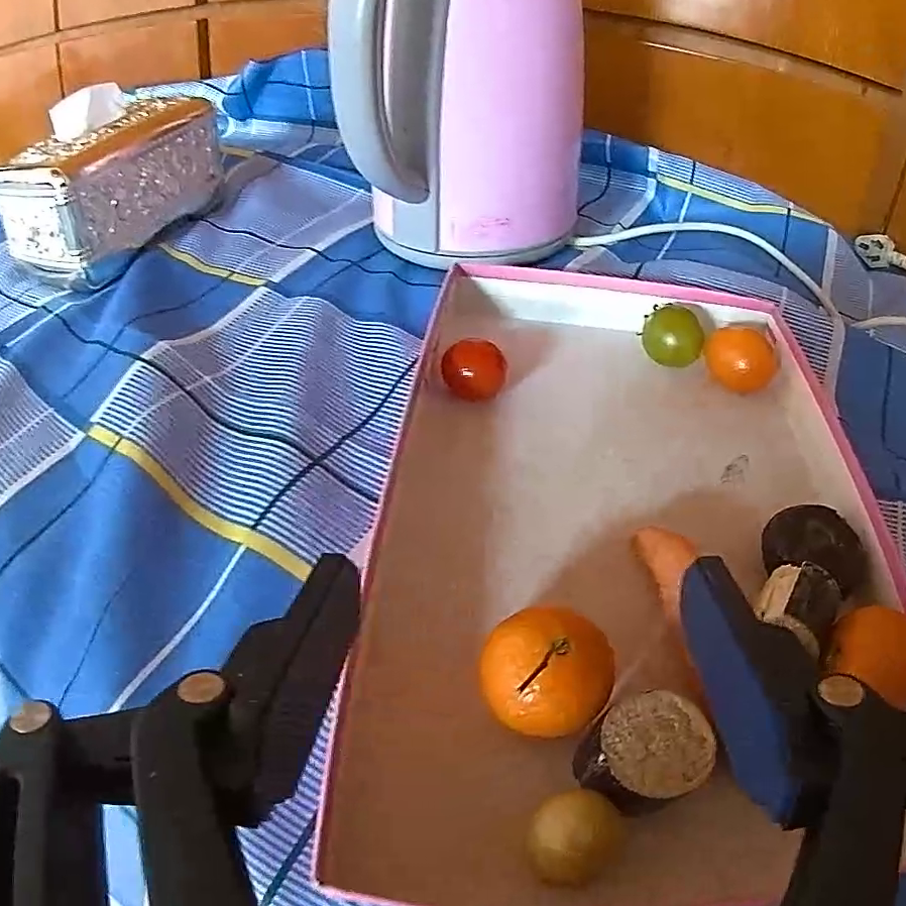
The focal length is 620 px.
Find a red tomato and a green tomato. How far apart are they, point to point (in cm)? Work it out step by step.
Red tomato: at (474, 368), depth: about 28.0 cm
Green tomato: at (671, 334), depth: about 31.3 cm
Offset across the image: about 10.1 cm
Depth offset = 31.3 - 28.0 = 3.3 cm
Total distance = sqrt(offset across the image^2 + depth offset^2) = sqrt(10.1^2 + 3.3^2) = 10.6 cm
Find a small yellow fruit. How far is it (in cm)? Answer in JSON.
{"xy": [573, 834], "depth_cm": 13.0}
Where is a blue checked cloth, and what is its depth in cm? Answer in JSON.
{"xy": [70, 425], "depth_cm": 25.9}
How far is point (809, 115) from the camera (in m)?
0.453
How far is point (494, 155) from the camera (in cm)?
34.8
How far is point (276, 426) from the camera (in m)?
0.262
